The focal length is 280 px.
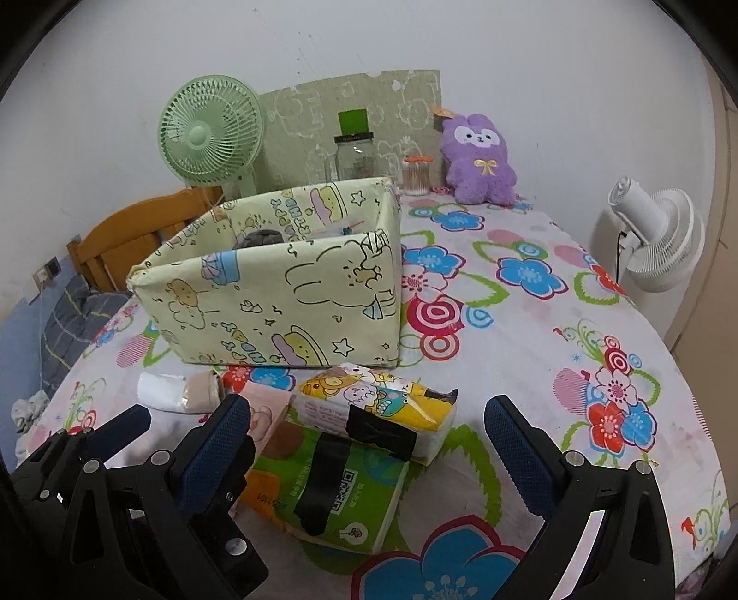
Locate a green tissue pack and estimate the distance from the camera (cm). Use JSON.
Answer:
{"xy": [342, 492], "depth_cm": 11.0}

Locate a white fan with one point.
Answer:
[655,240]

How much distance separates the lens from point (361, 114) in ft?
1.34

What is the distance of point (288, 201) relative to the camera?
266 millimetres

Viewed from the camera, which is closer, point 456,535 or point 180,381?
point 456,535

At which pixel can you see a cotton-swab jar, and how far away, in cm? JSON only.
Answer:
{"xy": [418, 176], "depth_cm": 50.8}

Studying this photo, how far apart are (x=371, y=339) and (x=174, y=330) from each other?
5.94 inches

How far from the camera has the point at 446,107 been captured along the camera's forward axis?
0.47 meters

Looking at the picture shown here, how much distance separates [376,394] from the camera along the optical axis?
13.0cm

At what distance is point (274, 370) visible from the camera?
20.5 centimetres

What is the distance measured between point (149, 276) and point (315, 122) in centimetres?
55.0

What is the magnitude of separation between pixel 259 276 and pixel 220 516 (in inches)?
4.77

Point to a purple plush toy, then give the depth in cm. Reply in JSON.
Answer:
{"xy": [480, 162], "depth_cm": 43.0}

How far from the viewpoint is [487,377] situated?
17.7 cm

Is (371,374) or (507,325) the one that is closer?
(371,374)

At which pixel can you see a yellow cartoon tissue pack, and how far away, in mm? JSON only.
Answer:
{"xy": [374, 413], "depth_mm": 121}

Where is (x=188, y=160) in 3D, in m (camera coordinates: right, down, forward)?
(-0.314, -0.274, 0.374)

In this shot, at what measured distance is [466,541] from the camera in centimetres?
9.8

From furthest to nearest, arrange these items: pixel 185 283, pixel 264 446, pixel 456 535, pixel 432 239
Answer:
1. pixel 432 239
2. pixel 185 283
3. pixel 264 446
4. pixel 456 535

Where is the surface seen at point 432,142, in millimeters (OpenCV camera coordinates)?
(144, -381, 530)

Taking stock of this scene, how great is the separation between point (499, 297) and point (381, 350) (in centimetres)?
13.4

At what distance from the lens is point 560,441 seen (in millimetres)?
128
